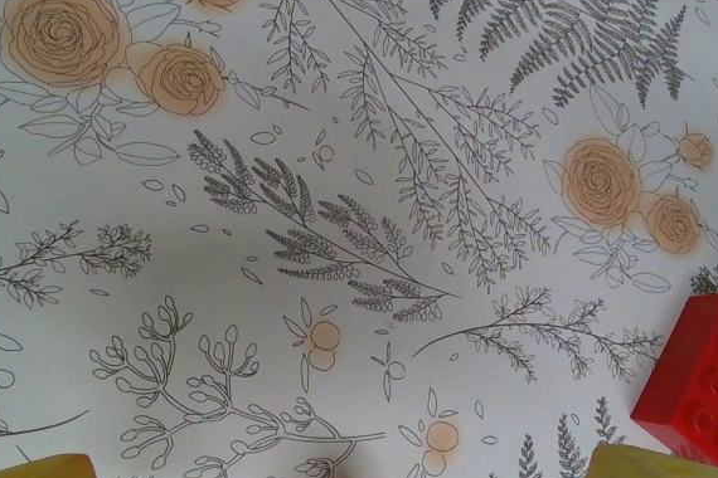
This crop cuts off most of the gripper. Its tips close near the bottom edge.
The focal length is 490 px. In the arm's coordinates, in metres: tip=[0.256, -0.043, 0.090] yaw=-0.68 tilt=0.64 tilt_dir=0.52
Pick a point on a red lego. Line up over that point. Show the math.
Red lego: at (684, 404)
Going straight down, the gripper lands at: (279, 426)
Gap right in the image ≈ 0.152 m
Gap up in the image ≈ 0.005 m
Image right, in the arm's axes = (cos(yaw), sin(yaw)) = (cos(-0.68), sin(-0.68)) = (0.778, -0.629)
Image up, in the arm's axes = (-sin(yaw), cos(yaw)) = (0.629, 0.778)
Move = gap right × image right + gap up × image up = 0.152 × (0.778, -0.629) + 0.005 × (0.629, 0.778) = (0.121, -0.092) m
Target = tip + move = (0.256, -0.043) + (0.121, -0.092) = (0.377, -0.135) m
Distance to move = √(0.121² + (-0.092)²) = 0.152 m
Lined up already (within 0.02 m)? 0.152 ≥ 0.02, so no
